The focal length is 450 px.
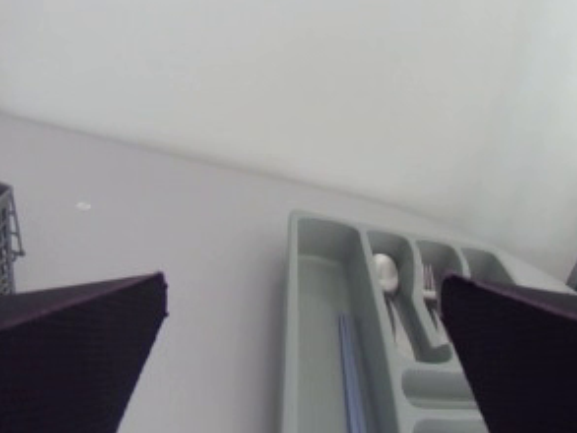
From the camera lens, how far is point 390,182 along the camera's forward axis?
817 millimetres

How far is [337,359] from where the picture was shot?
40.0cm

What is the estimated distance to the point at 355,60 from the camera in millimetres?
725

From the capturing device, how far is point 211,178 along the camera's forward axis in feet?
2.377

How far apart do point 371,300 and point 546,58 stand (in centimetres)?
61.9

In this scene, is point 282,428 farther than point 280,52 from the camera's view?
No

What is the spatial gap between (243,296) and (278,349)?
8.2 centimetres

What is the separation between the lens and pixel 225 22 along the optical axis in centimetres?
70.3

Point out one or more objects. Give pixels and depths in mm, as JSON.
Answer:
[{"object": "organizer", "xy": [321, 355], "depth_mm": 399}]

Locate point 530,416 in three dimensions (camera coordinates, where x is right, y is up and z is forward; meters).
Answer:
(0.040, -0.035, 0.063)

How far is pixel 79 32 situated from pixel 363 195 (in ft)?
2.007

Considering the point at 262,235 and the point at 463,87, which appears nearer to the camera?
the point at 262,235

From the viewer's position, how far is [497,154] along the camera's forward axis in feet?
2.588

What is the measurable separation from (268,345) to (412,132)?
522mm

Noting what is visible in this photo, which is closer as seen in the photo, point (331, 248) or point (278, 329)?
point (278, 329)

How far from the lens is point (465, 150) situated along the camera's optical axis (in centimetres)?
78.8

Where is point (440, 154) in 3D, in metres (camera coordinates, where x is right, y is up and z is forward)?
(0.281, 0.112, 0.792)

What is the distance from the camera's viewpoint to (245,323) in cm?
41.9
